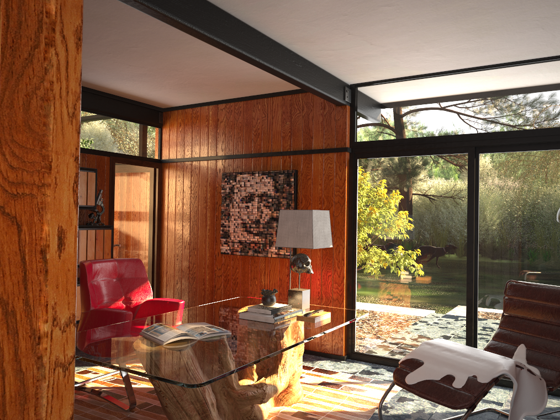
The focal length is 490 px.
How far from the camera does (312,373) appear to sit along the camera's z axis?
4.11 meters

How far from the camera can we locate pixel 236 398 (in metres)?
2.89

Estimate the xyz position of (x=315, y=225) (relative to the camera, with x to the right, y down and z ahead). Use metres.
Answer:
(0.25, 0.11, 3.47)

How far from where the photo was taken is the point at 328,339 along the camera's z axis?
4.61m

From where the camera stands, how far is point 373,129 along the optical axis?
4504 millimetres

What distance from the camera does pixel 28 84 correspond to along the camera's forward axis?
0.82 metres

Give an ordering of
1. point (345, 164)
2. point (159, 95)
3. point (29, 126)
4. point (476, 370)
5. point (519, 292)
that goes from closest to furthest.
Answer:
1. point (29, 126)
2. point (476, 370)
3. point (519, 292)
4. point (345, 164)
5. point (159, 95)

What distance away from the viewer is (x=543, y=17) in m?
3.03

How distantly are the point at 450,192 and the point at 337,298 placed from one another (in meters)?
1.39

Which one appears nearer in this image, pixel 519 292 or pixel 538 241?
pixel 519 292

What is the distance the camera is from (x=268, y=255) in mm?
4895

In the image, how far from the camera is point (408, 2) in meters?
2.86

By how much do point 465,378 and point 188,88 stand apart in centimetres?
361

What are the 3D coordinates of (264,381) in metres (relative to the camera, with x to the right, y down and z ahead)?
(-0.10, 1.11, 3.18)

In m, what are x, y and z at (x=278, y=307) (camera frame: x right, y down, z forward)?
(-0.01, 0.65, 3.28)

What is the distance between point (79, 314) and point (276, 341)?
2.61 metres

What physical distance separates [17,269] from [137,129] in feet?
16.2

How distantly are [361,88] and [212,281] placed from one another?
256cm

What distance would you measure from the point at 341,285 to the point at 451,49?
2.22 m

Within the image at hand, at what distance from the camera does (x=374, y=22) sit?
3.17 m

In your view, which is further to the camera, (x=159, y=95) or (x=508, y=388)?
(x=159, y=95)

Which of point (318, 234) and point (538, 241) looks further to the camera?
point (538, 241)

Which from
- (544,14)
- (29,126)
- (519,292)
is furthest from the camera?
(519,292)
